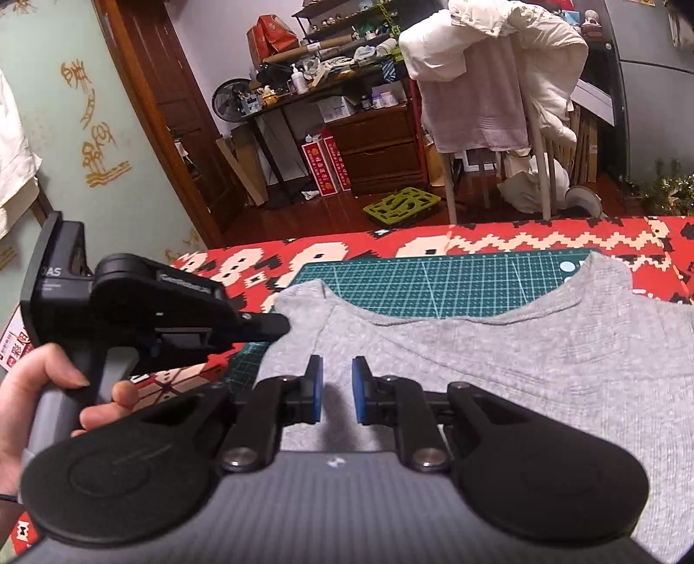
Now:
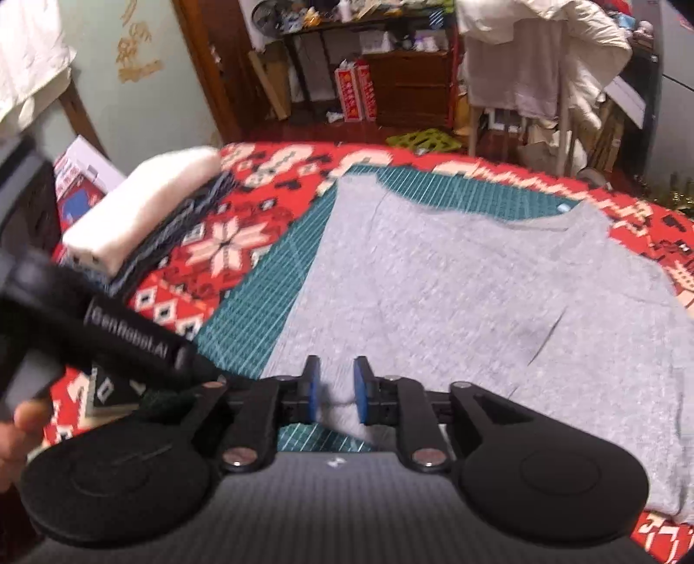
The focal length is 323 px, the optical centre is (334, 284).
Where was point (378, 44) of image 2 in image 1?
[338, 110]
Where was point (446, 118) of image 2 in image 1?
[419, 173]
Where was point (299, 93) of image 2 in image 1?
[271, 175]
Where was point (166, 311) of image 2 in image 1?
hidden
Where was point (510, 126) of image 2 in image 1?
[485, 164]
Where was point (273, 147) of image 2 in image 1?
[225, 254]
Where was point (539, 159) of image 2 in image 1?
[521, 192]
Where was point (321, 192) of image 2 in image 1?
[266, 310]
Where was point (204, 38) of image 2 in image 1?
[167, 133]
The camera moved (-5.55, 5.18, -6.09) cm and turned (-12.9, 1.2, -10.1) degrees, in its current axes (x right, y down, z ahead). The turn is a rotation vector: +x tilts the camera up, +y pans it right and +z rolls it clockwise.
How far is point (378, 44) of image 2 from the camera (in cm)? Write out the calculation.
Match in image 1: (338, 110)
Lens distortion: too large to triangulate
Estimated depth: about 146.5 cm
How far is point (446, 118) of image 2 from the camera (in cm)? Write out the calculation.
Match in image 1: (419, 173)
Lens distortion: too large to triangulate
Estimated depth: about 154.2 cm
